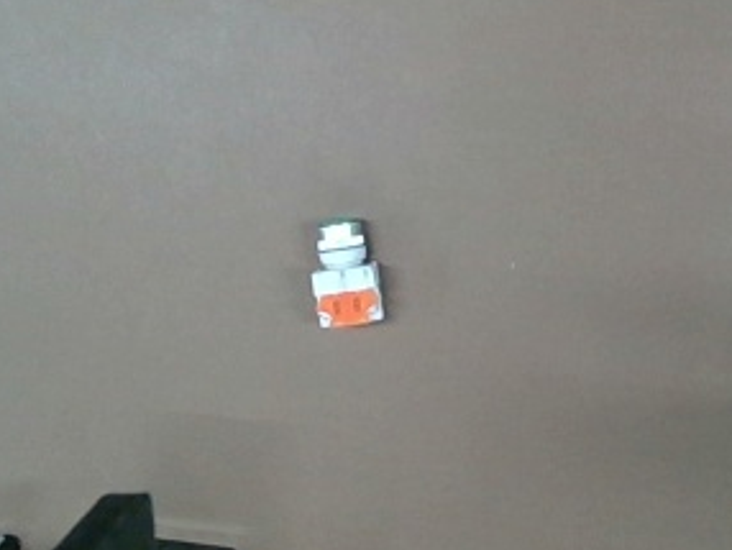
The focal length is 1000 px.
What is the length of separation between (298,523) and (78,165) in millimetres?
260

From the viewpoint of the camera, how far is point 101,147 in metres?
0.63

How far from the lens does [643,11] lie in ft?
1.93

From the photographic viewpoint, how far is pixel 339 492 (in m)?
0.64

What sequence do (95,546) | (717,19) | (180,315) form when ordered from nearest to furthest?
(95,546) < (717,19) < (180,315)

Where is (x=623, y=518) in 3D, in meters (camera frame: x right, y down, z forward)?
(0.162, 0.153, 0.623)

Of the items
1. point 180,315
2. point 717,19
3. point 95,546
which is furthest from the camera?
point 180,315

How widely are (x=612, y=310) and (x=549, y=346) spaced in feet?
0.15

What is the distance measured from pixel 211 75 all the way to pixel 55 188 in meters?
0.12

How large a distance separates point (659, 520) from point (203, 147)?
0.37m

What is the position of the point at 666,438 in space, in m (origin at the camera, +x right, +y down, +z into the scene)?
(0.188, 0.103, 0.614)

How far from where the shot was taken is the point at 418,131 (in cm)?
61.1

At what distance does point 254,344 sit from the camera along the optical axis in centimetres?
63.7

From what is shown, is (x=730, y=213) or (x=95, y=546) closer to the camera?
(x=95, y=546)

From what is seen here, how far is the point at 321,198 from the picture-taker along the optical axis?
24.49 inches

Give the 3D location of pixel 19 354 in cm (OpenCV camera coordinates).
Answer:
(-21.1, 4.7, 65.3)

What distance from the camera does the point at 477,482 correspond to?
2.069ft

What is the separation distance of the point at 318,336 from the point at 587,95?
224 millimetres

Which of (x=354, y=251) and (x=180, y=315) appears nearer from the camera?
(x=354, y=251)

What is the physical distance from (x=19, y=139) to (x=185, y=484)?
23.6 centimetres

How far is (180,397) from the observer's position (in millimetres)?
646

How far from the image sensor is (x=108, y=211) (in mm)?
637

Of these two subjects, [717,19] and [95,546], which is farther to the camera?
[717,19]
